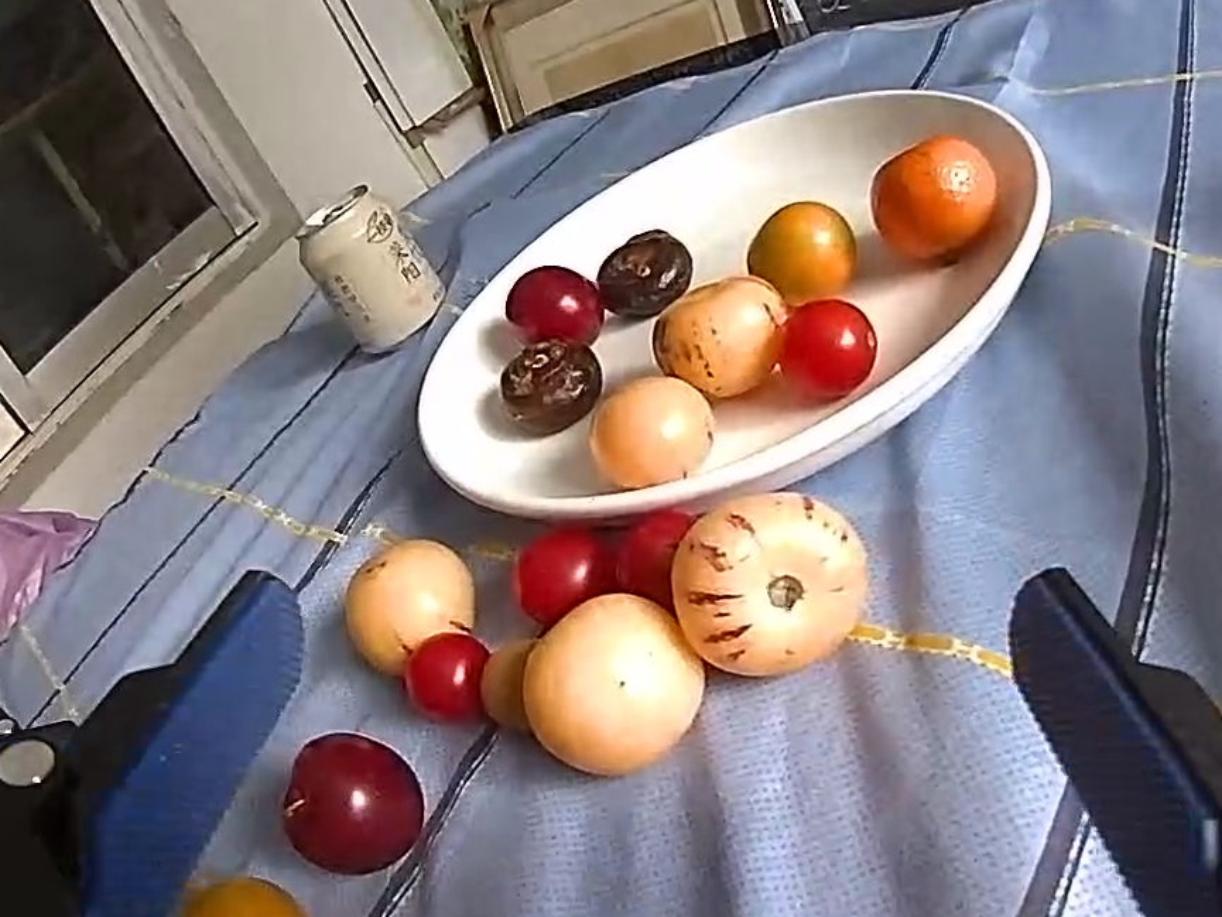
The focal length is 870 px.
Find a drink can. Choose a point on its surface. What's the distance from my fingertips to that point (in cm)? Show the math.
Where the fingertips would meet: pixel (660, 579), depth ≈ 12.9 cm
Drink can: pixel (372, 286), depth ≈ 48.7 cm
Ahead = object depth − fingertip depth = 48.7 − 12.9 = 35.8 cm
Right of the fingertips ≈ -16.5 cm
Down from the fingertips ≈ -6.8 cm
Total distance = √(ahead² + right² + down²) = √(35.8² + (-16.5)² + (-6.8)²) = 40.0 cm
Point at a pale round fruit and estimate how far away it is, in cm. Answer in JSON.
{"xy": [613, 680], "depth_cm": 19.0}
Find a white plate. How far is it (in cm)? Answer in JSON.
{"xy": [781, 151], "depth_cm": 41.2}
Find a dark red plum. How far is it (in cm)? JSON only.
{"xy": [353, 799], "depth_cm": 19.1}
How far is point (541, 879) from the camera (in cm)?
18.2
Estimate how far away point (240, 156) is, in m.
1.45
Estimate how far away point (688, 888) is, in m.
0.16
